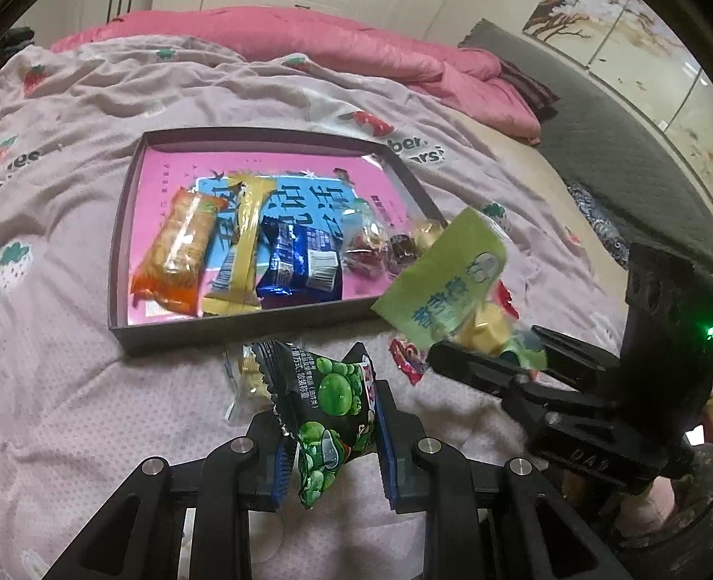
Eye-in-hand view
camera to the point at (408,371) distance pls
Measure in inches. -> 8.8 inches
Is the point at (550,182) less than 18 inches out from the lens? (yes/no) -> No
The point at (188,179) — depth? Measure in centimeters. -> 24.0 centimeters
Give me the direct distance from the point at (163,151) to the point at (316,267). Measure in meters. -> 0.217 meters
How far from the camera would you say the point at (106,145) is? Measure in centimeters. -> 21.3 centimeters
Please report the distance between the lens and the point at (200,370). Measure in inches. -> 6.3 inches
